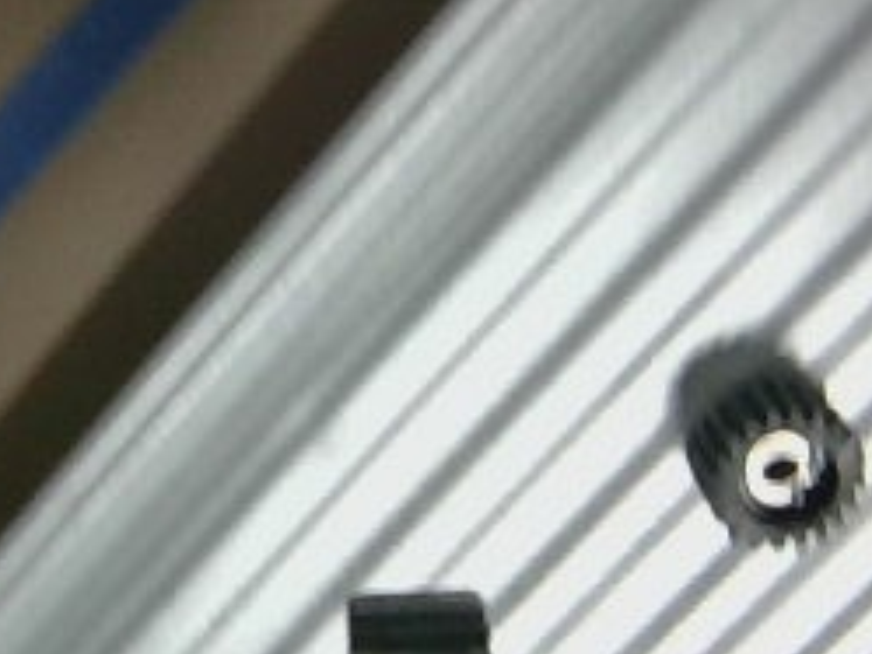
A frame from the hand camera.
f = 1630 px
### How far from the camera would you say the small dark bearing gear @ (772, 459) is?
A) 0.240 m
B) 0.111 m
A)

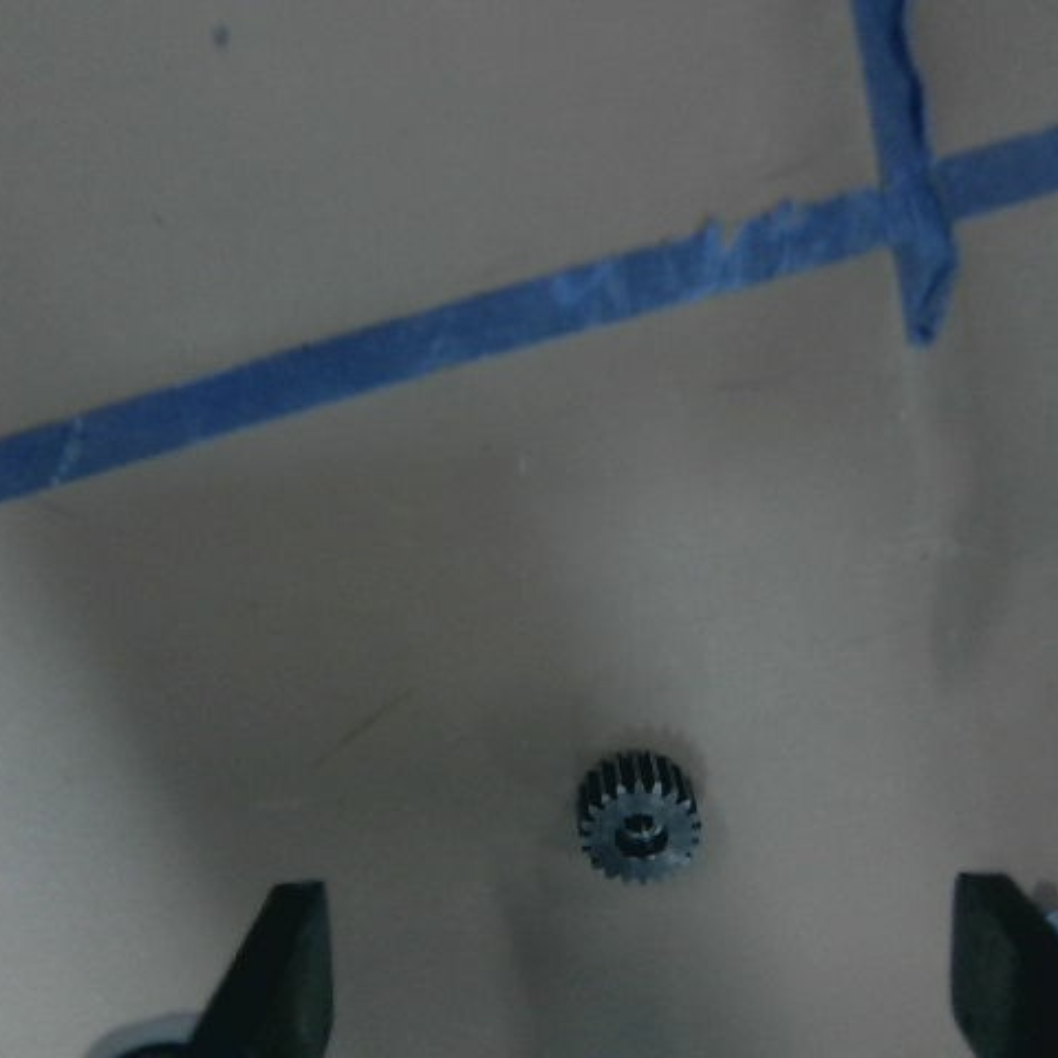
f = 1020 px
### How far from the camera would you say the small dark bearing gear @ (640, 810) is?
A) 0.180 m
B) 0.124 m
A)

